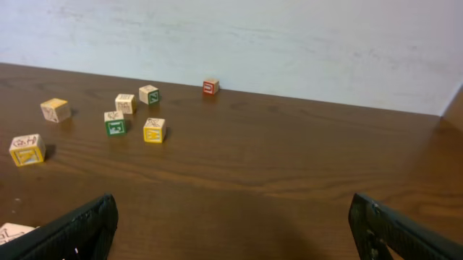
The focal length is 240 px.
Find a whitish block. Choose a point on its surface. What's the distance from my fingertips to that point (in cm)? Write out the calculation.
Where the fingertips would meet: pixel (228, 215), depth ≈ 9.5 cm
Whitish block: pixel (27, 144), depth ≈ 31.4 cm
Forward = object depth - fingertip depth = 31.4 - 9.5 = 21.9 cm
Right of the fingertips ≈ -27.2 cm
Down from the fingertips ≈ -1.3 cm
Straight-line distance = √(forward² + right² + down²) = √(21.9² + (-27.2)² + (-1.3)²) = 34.9 cm
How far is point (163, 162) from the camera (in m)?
0.355
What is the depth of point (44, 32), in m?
0.562
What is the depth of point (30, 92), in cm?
49.1
